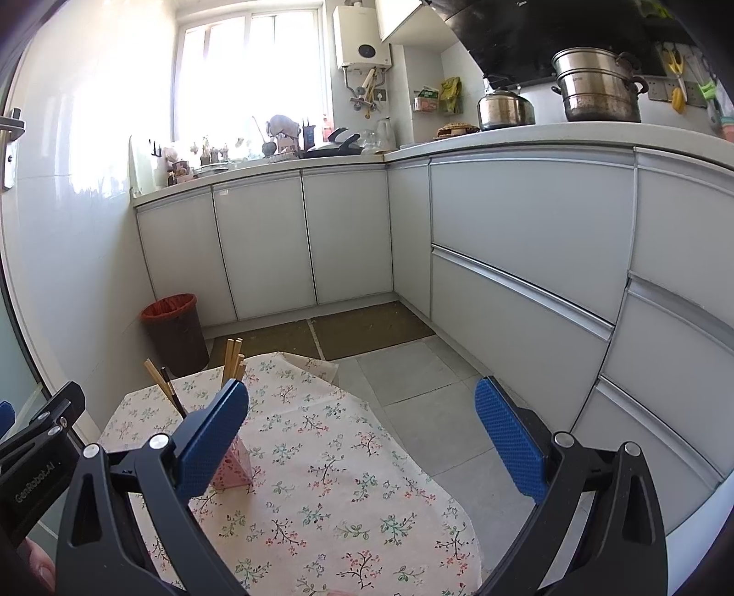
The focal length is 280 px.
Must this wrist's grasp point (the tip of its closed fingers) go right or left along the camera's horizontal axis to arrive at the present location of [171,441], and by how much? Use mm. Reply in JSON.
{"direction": "left", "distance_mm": 58}

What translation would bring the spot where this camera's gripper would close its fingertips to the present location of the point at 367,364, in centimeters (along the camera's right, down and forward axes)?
(1.9, 19.8, 93.5)

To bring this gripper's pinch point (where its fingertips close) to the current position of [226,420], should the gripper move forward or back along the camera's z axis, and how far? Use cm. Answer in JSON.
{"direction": "back", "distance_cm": 4.2}

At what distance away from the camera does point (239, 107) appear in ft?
4.62

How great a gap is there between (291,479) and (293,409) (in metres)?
0.17

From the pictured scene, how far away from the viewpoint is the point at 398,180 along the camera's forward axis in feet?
3.79

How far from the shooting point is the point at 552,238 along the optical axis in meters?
0.50

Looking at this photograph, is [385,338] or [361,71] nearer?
[385,338]

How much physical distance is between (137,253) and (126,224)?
150 mm

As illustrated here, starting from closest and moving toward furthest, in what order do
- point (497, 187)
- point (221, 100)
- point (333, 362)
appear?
point (497, 187) < point (333, 362) < point (221, 100)

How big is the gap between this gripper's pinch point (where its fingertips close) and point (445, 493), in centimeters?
33.8

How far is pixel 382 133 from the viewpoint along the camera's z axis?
1532 mm

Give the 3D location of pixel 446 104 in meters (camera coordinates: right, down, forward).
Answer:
(0.486, -1.149, 1.290)

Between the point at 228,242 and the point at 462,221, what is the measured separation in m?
0.96

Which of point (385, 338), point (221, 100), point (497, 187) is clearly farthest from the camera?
point (221, 100)

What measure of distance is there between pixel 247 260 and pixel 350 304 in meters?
0.56

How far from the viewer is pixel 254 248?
1194 millimetres

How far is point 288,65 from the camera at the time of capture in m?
1.38

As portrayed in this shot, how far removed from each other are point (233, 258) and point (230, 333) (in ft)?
1.27

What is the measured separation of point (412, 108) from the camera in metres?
1.35

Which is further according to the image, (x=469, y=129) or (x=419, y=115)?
(x=419, y=115)

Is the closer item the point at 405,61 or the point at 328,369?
the point at 328,369

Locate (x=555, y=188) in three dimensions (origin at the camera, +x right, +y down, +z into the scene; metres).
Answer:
(0.403, -0.239, 0.453)

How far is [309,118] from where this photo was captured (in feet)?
5.13

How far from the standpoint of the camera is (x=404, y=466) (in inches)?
15.48

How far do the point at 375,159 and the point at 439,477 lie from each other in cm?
125.2

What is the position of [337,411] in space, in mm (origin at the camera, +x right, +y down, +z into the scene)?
(-46, 202, 497)
